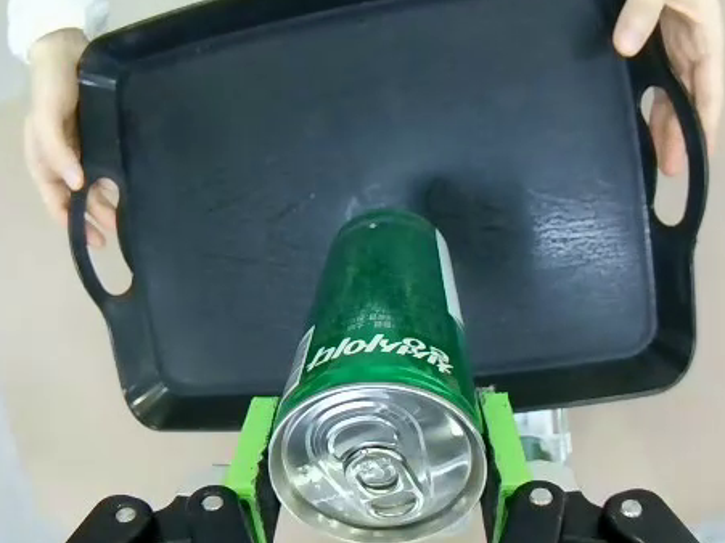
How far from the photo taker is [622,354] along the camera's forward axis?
1.167 ft

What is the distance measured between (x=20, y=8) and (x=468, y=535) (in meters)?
0.666

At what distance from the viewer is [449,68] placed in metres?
0.347

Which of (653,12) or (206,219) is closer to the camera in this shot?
(653,12)

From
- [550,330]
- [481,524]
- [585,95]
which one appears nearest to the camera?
[585,95]

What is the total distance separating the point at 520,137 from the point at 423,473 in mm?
275

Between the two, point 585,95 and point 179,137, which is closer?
point 585,95

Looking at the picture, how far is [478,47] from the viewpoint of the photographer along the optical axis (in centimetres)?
34.1

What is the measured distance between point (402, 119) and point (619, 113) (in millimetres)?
138

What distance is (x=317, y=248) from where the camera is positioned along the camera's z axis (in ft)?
1.253

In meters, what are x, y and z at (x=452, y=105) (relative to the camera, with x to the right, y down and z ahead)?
(0.056, -0.104, 0.351)

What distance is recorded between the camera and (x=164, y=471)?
2.178ft

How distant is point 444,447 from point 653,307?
288mm

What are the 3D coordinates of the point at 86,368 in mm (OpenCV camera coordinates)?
(-343, 123, 663)

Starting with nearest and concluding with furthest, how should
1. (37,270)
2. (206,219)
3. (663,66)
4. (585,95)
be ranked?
(663,66)
(585,95)
(206,219)
(37,270)

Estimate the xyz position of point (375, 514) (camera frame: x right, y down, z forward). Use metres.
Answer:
(0.002, 0.054, 0.122)

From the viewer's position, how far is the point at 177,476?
66.1 centimetres

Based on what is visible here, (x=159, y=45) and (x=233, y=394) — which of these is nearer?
(x=159, y=45)

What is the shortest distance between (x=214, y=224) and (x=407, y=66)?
16.8cm

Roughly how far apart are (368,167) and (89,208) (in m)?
0.206

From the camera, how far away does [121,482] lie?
0.683m

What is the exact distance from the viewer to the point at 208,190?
0.391 m

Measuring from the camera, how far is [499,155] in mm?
351
